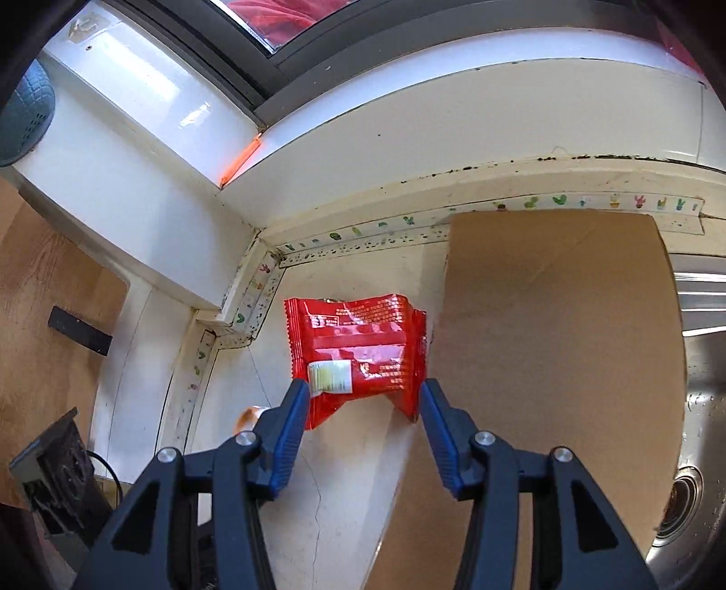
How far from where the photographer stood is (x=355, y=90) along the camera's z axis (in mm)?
168

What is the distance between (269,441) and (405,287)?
0.154 m

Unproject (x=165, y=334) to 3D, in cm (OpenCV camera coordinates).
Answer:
(-25.2, 2.9, 28.5)

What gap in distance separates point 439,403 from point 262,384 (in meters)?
0.198

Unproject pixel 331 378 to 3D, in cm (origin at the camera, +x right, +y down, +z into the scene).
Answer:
(-1.7, 3.6, 14.6)

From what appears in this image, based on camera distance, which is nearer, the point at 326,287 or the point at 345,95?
the point at 345,95

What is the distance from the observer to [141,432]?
24.1 centimetres

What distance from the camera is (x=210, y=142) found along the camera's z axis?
228mm

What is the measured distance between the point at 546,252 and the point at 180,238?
0.312m

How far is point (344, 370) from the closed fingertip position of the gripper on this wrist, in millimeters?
22

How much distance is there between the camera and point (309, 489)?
0.564 ft

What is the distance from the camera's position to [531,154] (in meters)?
0.138

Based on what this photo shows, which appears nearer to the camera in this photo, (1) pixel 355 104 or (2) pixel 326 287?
(1) pixel 355 104

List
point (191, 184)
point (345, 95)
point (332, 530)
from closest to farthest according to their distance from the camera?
point (332, 530) < point (345, 95) < point (191, 184)

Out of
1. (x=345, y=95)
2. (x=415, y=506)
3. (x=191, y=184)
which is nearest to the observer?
(x=415, y=506)

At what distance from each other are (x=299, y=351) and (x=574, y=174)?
0.215m

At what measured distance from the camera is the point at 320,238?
0.271m

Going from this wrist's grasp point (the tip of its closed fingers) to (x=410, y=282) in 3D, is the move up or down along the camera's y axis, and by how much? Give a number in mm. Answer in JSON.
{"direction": "up", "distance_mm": 58}

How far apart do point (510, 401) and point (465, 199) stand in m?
0.142

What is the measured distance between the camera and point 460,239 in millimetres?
185

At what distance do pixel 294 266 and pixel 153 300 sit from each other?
0.190 metres

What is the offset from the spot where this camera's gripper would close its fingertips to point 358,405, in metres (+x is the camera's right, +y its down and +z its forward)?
(-0.005, 0.028, 0.054)

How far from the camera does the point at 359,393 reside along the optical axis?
0.144 m

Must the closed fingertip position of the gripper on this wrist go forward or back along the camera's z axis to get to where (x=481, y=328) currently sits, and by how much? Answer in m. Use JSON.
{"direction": "forward", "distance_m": 0.023}

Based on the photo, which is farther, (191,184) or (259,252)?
(259,252)

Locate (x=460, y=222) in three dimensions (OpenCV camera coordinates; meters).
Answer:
(0.072, -0.067, 0.190)

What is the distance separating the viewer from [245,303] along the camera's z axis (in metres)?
0.283
